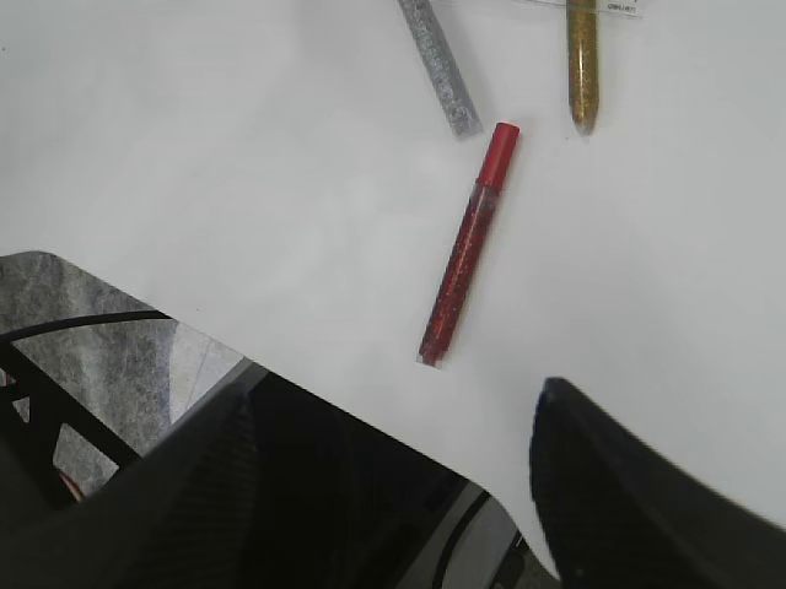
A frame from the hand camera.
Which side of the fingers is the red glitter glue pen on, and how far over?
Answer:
5.2 cm to the right
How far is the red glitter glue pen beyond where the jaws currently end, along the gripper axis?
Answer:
19.2 cm
